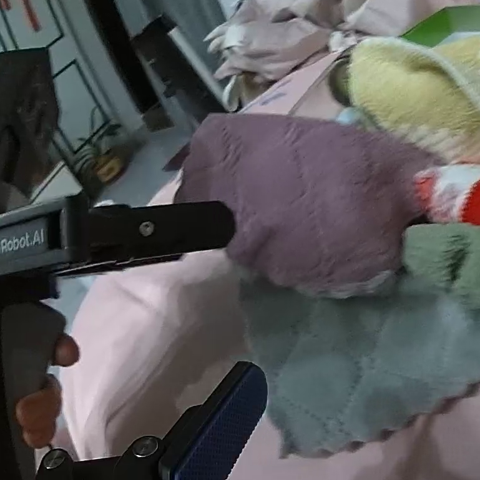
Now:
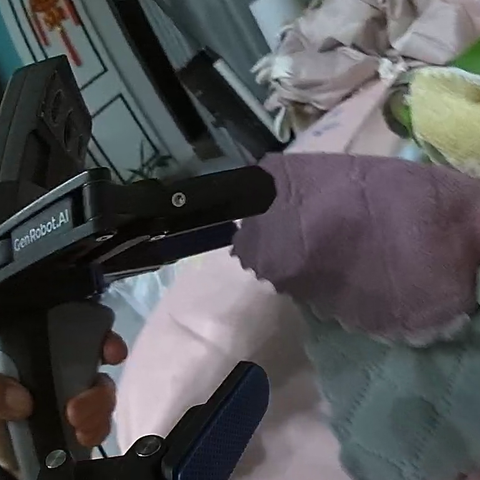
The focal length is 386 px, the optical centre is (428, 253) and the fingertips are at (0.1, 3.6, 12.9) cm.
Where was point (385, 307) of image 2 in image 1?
[311, 262]
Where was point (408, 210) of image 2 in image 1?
[339, 171]
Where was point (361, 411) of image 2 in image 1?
[288, 365]
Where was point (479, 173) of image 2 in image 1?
[411, 139]
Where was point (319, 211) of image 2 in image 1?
[254, 169]
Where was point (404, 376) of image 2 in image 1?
[330, 330]
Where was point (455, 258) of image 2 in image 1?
[384, 220]
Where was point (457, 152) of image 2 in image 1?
[390, 118]
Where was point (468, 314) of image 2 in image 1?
[393, 272]
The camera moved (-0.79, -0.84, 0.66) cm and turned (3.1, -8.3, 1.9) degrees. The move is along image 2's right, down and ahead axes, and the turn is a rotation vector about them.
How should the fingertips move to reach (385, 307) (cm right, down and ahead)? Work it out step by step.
Match in image 1: (311, 262)
Lens distortion: small
Without the rotation = (311, 262) rotated by (-3.1, 8.3, -1.9) degrees = (370, 285)
Parallax in y = 285 - 307 = -22 px
Pixels from centre = 285 - 253 = 32 px
Depth = (focal length * move down - pixels from centre * move ahead) / parallax = (386 * (-0.84) - 32 * 0.66) / (-22) = (-324.24 - 21.12) / (-22) = -345.36 / (-22) = 15.7 cm
Right of the camera = (x - centre x) * depth / focal length = (385 - 428) * 15.7 / 386 = -1.7 cm
Down from the camera = (y - centre y) * depth / focal length = (307 - 253) * 15.7 / 386 = 2.2 cm
From the fingertips = (right, down, depth) - fingertips = (-1.7, 2.2, 15.7) - (0.1, 3.6, 12.9) = (-1.8, -1.4, 2.8) cm
Would the fingertips close on that exact spot? no
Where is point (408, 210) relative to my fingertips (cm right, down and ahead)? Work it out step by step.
Match in image 1: (339, 171)
Lens distortion: too large to triangulate
Estimated depth ≈ 16.9 cm
Right of the camera = (x - centre x) * depth / focal length = (408 - 428) * 16.9 / 386 = -0.9 cm
Down from the camera = (y - centre y) * depth / focal length = (210 - 253) * 16.9 / 386 = -1.9 cm
From the fingertips = (right, down, depth) - fingertips = (-0.9, -1.9, 16.9) - (0.1, 3.6, 12.9) = (-1.0, -5.5, 4.0) cm
Would the fingertips close on that exact spot? no
